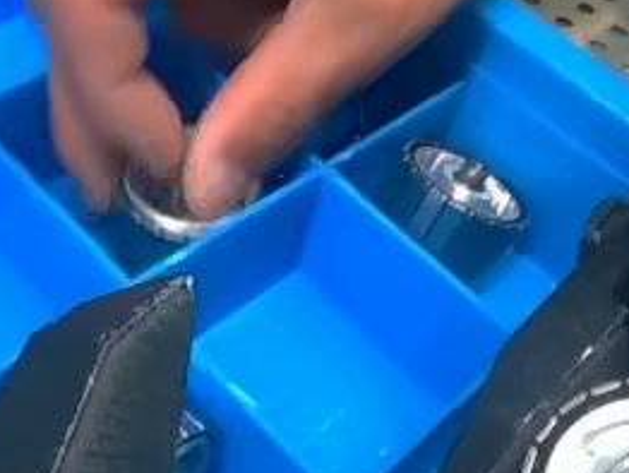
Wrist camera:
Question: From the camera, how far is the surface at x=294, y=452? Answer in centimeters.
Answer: That's 16.2 centimeters.

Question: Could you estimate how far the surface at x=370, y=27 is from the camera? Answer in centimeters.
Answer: About 17.8 centimeters.

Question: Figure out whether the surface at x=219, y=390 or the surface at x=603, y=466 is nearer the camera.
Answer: That's the surface at x=603, y=466.

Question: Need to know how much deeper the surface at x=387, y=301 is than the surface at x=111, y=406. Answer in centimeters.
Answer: It's 12.7 centimeters deeper.

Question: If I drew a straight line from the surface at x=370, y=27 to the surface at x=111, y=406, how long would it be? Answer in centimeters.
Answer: Just about 11.6 centimeters.

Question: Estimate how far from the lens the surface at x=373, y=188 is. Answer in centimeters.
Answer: It's 22.2 centimeters away.

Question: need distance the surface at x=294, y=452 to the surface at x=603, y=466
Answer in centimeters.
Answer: My estimate is 5.5 centimeters.

